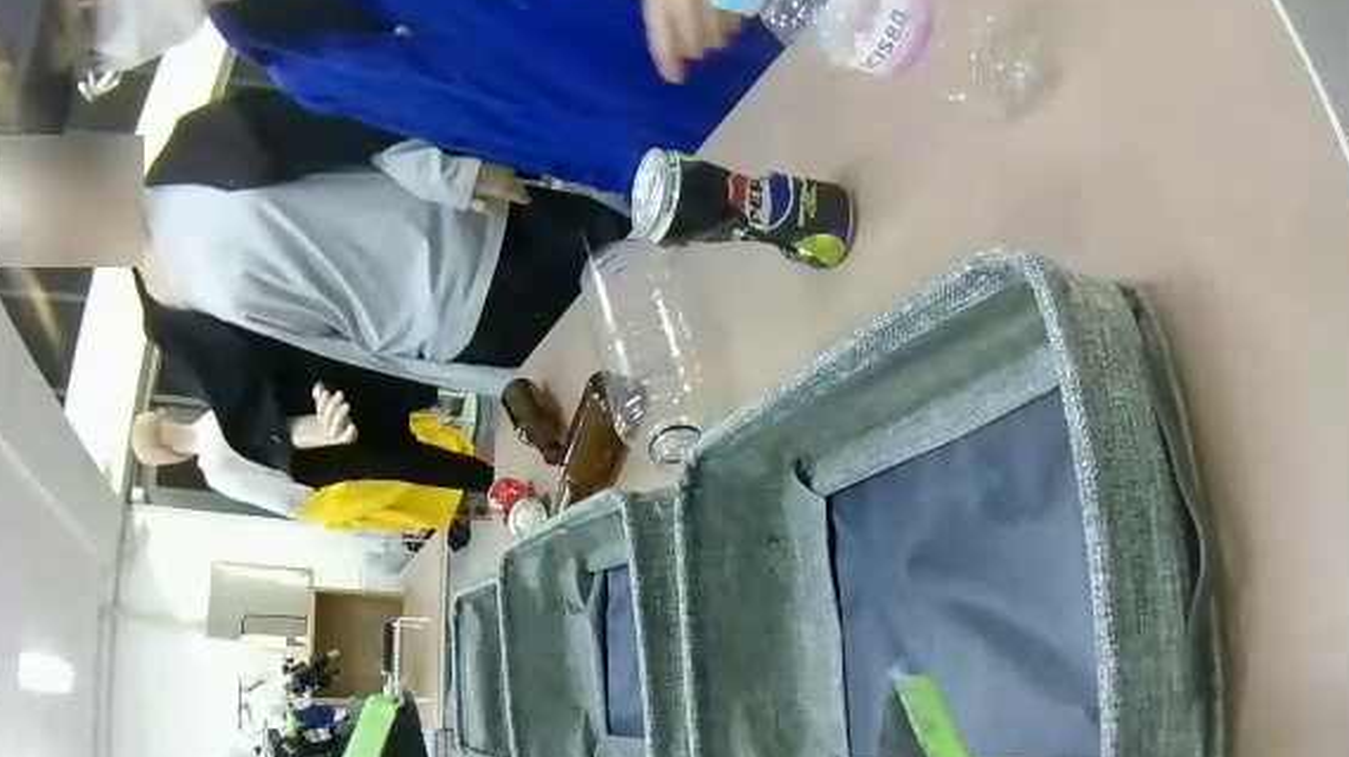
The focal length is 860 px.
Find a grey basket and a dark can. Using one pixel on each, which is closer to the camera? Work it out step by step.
Grey basket: at (1009, 334), depth ≈ 34.4 cm
Dark can: at (687, 202), depth ≈ 46.9 cm
Comparison: 34.4 < 46.9
Closer: grey basket
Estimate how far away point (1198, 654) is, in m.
0.254
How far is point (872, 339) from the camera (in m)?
0.352
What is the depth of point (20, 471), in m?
3.314
